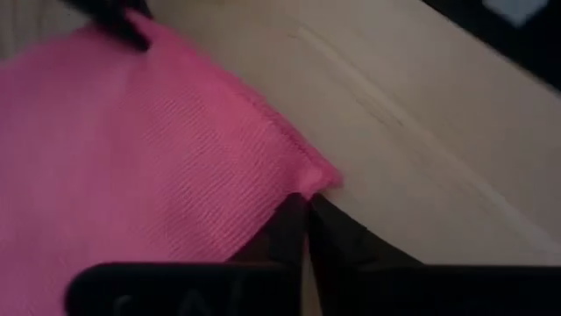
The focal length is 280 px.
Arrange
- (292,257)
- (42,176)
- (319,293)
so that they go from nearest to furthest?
(292,257) < (319,293) < (42,176)

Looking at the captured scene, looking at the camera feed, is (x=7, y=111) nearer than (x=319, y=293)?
No

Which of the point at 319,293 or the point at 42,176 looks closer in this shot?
the point at 319,293

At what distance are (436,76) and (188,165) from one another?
0.339 feet

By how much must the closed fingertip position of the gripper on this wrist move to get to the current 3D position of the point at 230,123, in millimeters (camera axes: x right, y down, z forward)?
(-31, -34, 1)

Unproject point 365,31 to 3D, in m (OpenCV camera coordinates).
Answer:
(0.035, -0.055, 0.120)

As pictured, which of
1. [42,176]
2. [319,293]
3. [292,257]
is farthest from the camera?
[42,176]

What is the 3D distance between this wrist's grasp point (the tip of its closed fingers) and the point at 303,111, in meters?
0.04

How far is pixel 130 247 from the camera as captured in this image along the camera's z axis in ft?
0.33

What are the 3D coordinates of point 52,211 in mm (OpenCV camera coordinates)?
(-86, 19, 105)

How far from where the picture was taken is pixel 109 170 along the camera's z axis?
0.358ft

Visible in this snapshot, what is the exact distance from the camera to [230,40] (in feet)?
0.40

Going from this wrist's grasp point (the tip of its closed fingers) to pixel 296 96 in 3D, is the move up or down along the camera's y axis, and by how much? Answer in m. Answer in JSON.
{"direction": "up", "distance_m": 0.045}

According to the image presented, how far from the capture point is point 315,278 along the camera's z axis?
3.66 inches

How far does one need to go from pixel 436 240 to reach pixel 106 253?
0.11m

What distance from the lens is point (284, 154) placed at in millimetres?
105

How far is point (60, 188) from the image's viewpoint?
0.354 ft

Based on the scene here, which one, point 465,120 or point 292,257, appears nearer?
point 292,257

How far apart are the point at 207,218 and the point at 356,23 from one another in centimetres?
10.0

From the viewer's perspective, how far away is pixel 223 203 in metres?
0.10

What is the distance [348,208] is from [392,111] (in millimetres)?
42

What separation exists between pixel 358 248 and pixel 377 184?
41 mm

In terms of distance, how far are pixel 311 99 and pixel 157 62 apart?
0.07 metres

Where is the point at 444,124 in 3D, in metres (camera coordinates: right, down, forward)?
(0.061, -0.014, 0.106)

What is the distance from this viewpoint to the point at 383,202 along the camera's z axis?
9.8 cm

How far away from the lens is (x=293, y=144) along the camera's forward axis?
0.11 metres

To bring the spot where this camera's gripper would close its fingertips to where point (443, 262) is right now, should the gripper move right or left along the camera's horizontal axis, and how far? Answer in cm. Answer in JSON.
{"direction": "right", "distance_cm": 4.2}
